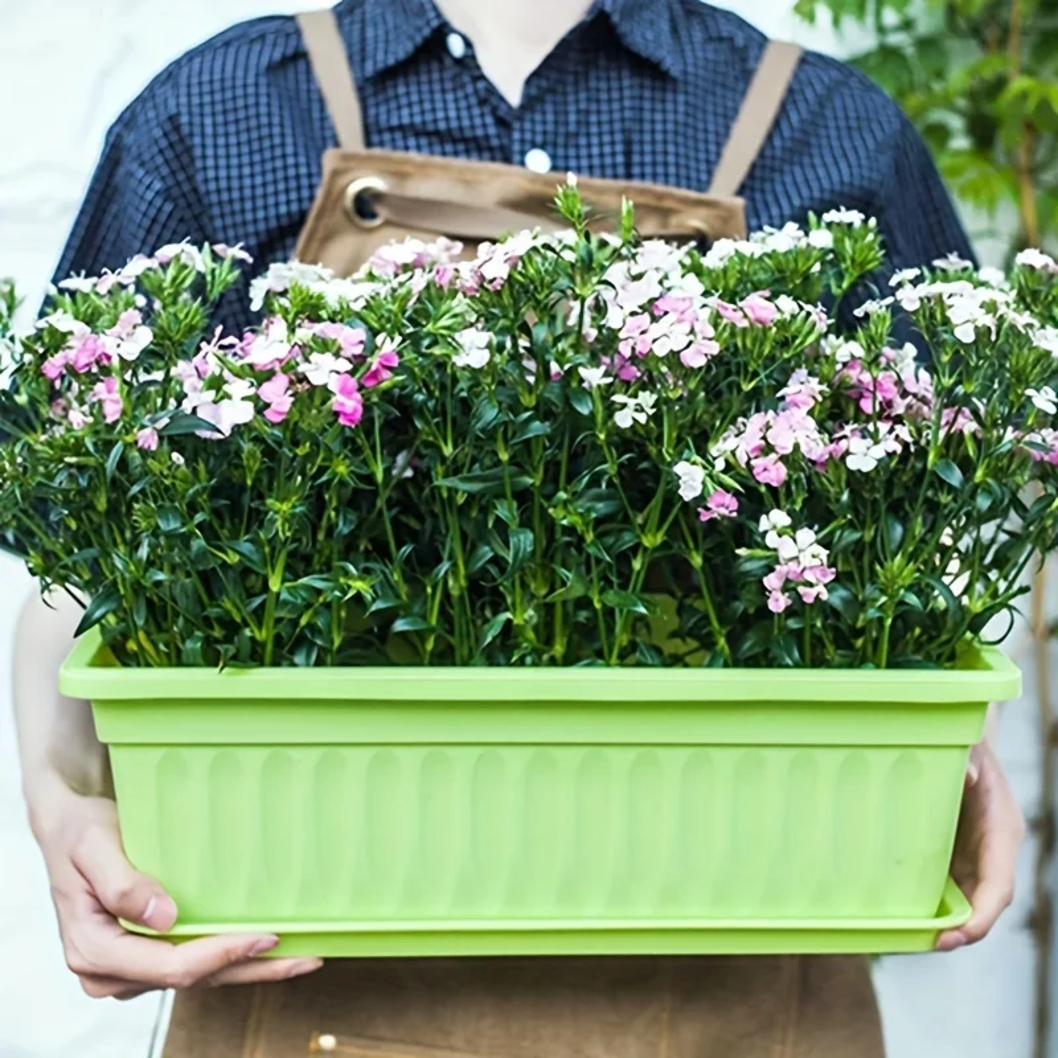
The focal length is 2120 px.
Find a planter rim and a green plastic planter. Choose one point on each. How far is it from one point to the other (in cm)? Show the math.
Planter rim: pixel (542, 683), depth ≈ 93.7 cm
Green plastic planter: pixel (545, 802), depth ≈ 97.2 cm
Offset across the image ≈ 5.7 cm
Depth offset = 97.2 − 93.7 = 3.5 cm
Straight-line distance = √(offset across the image² + depth offset²) = √(5.7² + 3.5²) = 6.7 cm
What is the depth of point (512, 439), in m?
0.920
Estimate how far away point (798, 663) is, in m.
0.960
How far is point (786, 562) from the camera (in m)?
0.925
